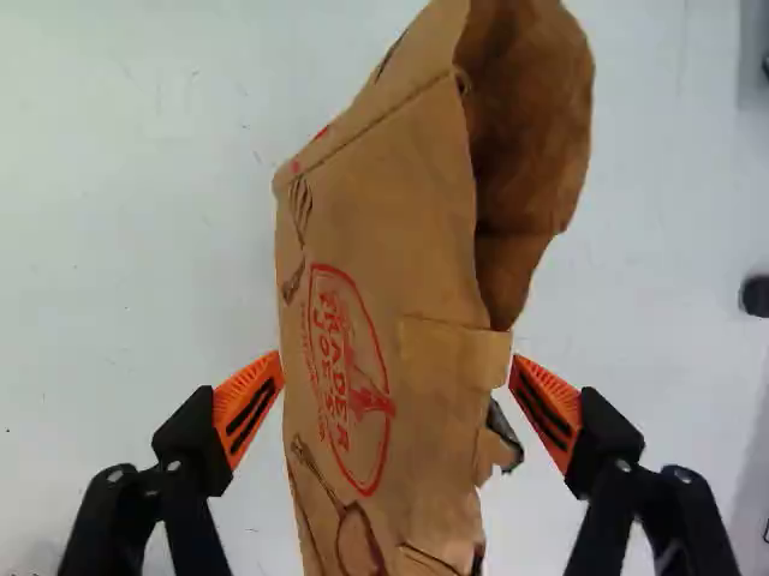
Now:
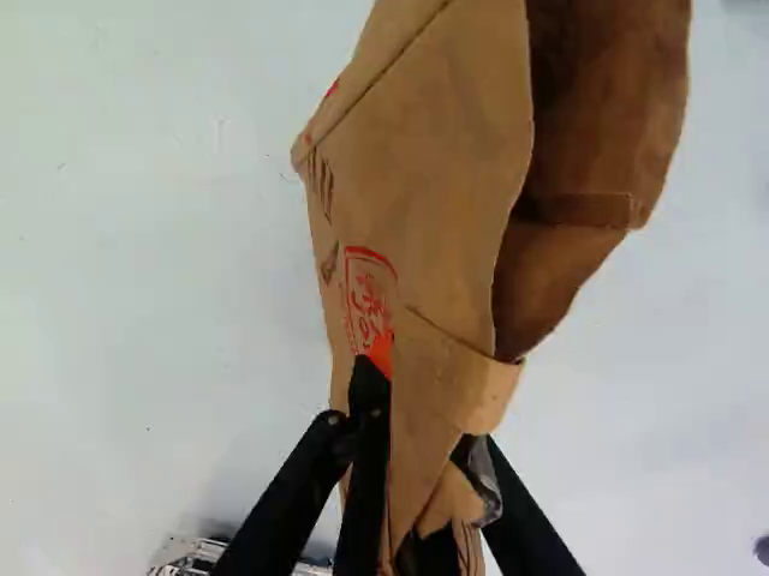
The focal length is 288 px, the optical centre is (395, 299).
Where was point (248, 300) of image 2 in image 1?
[175, 295]
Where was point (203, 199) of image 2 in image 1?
[146, 158]
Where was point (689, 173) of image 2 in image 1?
[674, 261]
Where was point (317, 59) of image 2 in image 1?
[330, 37]
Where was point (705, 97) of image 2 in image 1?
[703, 192]
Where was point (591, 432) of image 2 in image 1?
[537, 504]
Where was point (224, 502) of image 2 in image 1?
hidden
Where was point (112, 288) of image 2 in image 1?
out of view
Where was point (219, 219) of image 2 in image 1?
[161, 187]
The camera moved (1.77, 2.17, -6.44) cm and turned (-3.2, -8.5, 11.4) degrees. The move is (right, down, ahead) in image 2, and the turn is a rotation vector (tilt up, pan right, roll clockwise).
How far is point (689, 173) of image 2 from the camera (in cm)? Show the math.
Same point in image 1: (674, 261)
Lens distortion: too large to triangulate
Depth by eye ~ 42.7 cm
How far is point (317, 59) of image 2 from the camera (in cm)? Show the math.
Same point in image 1: (330, 37)
Lens distortion: small
Without the rotation = (330, 37) rotated by (3.2, 8.5, -11.4) degrees = (319, 31)
Parallax in y = 31 - 59 = -28 px
Pixels from centre = 31 - 299 = -268 px
Depth = (focal length * move down - pixels from centre * move ahead) / parallax = (288 * 2.17 - (-268) * (-6.44)) / (-28) = (624.96 - 1725.92) / (-28) = -1100.96 / (-28) = 39.3 cm
